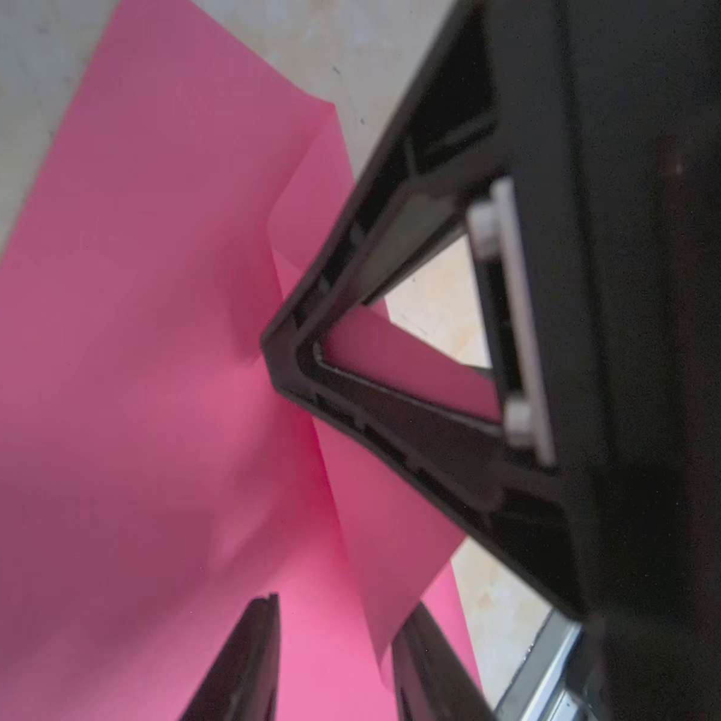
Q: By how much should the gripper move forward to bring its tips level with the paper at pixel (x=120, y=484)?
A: about 1.7 centimetres
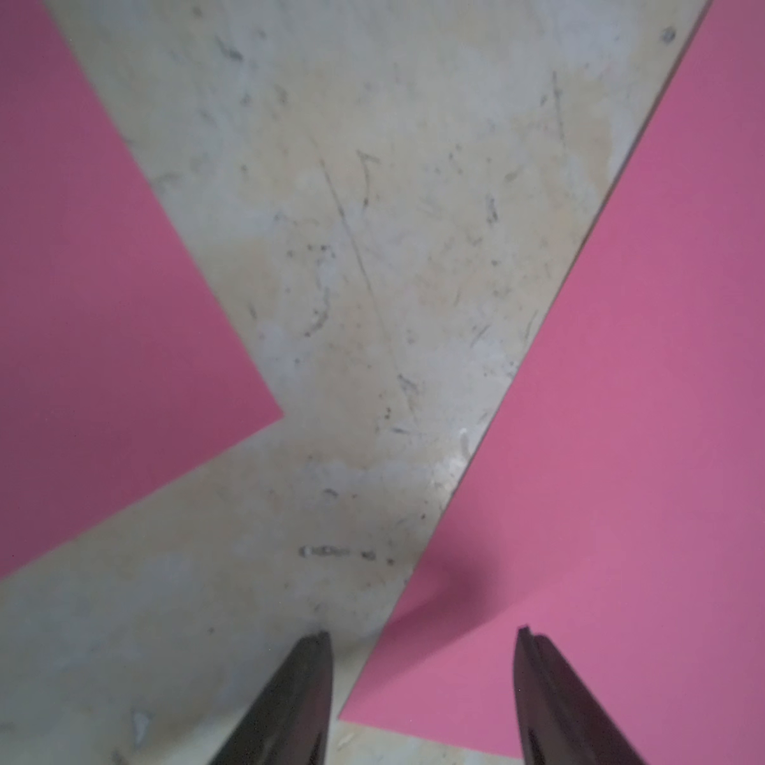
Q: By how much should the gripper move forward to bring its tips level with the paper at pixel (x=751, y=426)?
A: about 3.8 centimetres
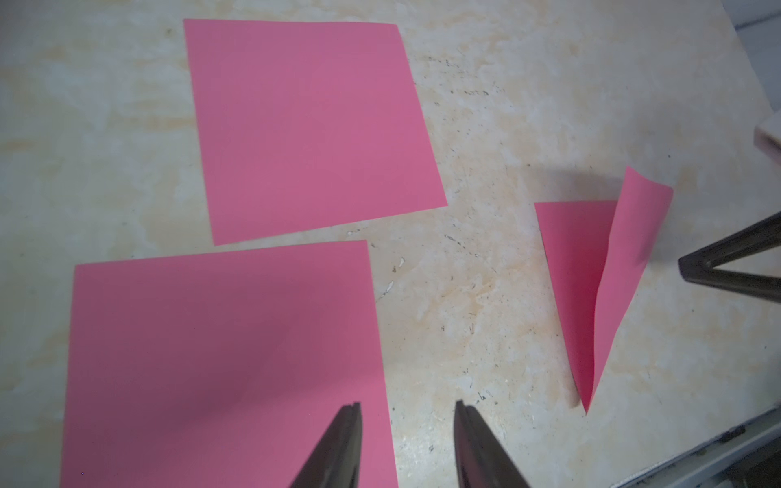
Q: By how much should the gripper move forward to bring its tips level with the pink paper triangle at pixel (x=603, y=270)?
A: about 17.5 centimetres
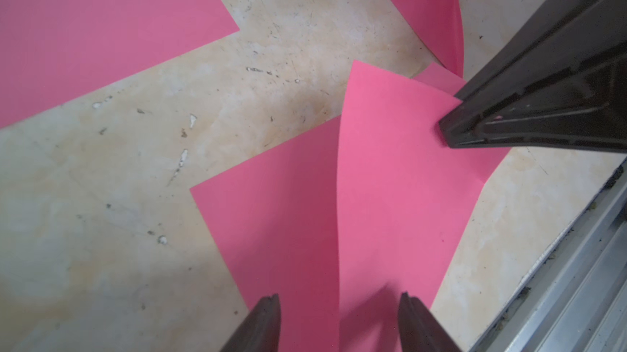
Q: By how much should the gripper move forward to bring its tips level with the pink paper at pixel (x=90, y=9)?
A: about 9.8 centimetres
